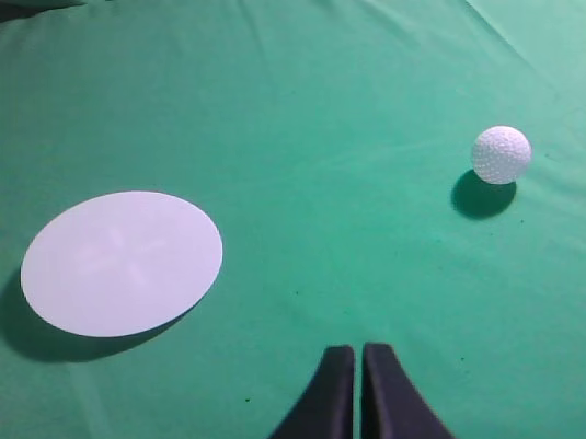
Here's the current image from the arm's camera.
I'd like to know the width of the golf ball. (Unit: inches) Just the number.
1.5
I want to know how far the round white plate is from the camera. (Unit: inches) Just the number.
13.5
